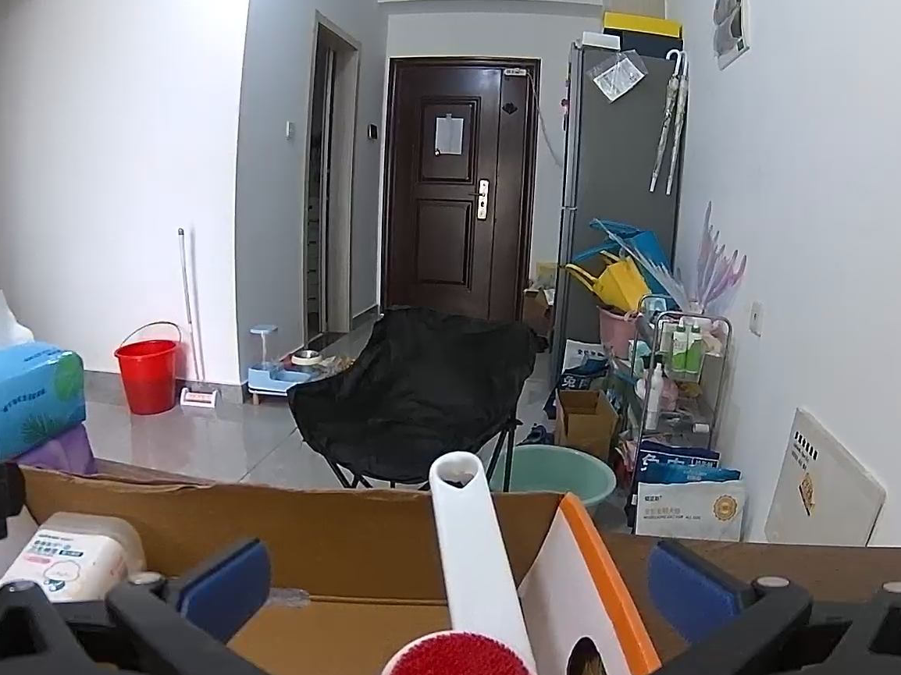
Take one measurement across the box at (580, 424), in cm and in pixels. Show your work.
Physical size ≈ 20.8 cm
Opposite edges: (558, 423), (616, 427)
Size in the image = sqrt((616 - 558)^2 + (427 - 423)^2) = 58 px
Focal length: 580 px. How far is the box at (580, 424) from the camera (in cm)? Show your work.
Depth = focal length * physical size / size in the image = 580 * 20.8 / 58 = 208.0 cm
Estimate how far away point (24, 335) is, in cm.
33.1
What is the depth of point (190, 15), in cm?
205.5
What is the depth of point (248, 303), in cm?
265.1
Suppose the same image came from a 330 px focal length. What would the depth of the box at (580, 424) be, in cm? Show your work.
Depth = focal length * physical size / size in the image = 330 * 20.8 / 58 = 118.3 cm
